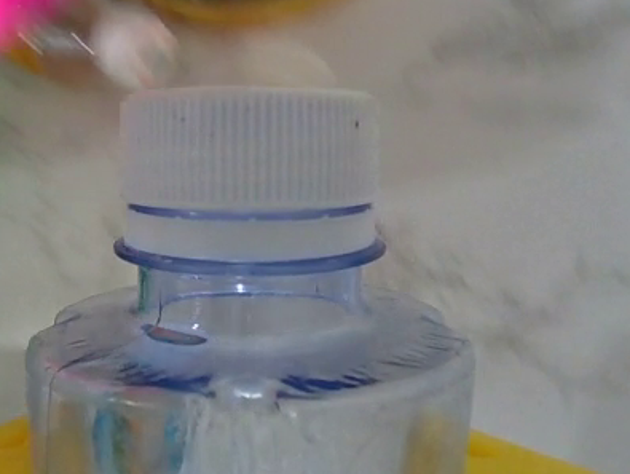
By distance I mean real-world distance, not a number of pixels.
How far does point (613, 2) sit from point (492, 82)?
0.187 ft

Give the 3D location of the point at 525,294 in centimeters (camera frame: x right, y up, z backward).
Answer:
(7.7, -2.1, -24.3)

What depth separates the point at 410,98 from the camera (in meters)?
0.266

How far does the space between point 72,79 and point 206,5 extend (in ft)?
0.232

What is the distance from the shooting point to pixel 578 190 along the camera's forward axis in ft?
0.815

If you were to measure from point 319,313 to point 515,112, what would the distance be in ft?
0.692

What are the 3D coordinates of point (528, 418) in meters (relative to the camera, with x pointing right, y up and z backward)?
(0.075, -0.064, -0.234)

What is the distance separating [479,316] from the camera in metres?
0.244

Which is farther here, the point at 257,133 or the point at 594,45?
the point at 594,45

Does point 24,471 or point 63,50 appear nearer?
point 24,471

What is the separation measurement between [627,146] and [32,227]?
252 mm

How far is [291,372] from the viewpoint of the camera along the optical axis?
0.062 m

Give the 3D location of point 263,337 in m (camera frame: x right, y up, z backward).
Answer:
(-0.006, -0.011, -0.070)

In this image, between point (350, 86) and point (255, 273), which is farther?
point (350, 86)

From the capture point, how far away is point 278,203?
6.9 cm

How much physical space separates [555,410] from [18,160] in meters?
0.253

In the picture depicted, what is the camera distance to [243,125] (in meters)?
0.070

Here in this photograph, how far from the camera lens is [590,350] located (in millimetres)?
236

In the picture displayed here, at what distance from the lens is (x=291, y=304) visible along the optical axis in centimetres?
7.1

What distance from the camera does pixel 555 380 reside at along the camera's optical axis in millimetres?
236

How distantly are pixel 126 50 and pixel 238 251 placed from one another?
0.203 meters
